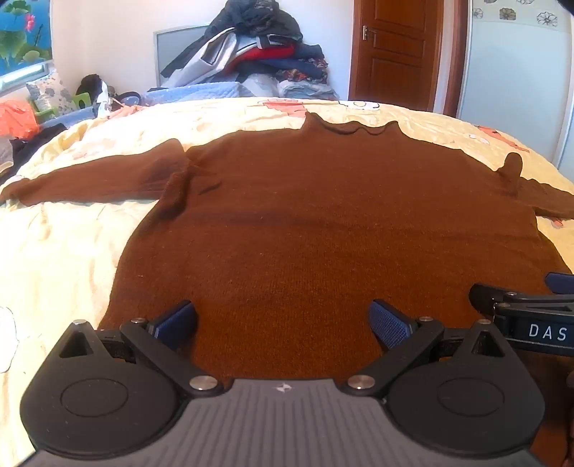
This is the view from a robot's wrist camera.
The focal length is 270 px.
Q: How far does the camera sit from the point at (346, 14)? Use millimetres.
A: ~1638 mm
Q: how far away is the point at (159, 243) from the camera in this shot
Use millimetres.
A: ~185 mm
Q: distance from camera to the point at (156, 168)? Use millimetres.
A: ~249 mm
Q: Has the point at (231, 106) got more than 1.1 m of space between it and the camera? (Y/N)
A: N
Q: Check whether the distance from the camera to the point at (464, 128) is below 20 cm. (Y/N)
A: N
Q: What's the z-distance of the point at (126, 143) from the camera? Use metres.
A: ~0.372 m
